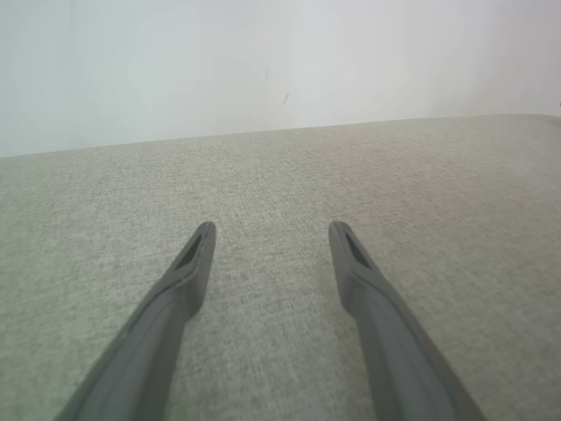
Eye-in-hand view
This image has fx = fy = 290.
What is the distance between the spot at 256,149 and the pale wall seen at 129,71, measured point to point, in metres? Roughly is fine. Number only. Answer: 0.27
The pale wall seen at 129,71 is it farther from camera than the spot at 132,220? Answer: Yep.
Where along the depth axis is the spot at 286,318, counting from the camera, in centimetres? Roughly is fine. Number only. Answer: 9
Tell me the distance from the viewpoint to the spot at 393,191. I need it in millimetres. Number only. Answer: 165
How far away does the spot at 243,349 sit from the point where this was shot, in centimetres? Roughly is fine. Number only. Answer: 8
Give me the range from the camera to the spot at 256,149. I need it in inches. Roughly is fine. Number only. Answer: 9
